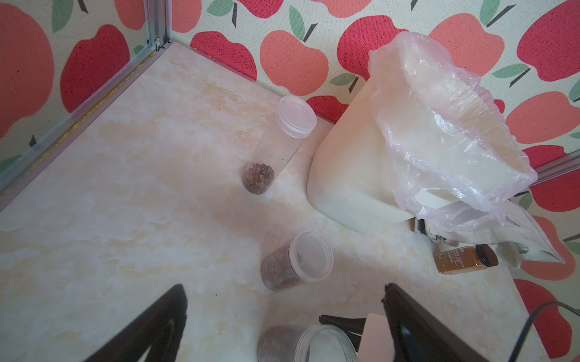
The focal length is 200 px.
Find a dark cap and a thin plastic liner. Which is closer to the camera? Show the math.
Dark cap: pixel (486, 253), depth ≈ 42.2 cm
Thin plastic liner: pixel (452, 146), depth ≈ 21.3 cm
Depths: 21.3 < 42.2
Closer: thin plastic liner
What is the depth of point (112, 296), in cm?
23.6
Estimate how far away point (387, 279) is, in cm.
41.2
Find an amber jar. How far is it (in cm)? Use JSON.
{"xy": [466, 259], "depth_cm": 44.2}
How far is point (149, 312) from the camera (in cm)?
7.5
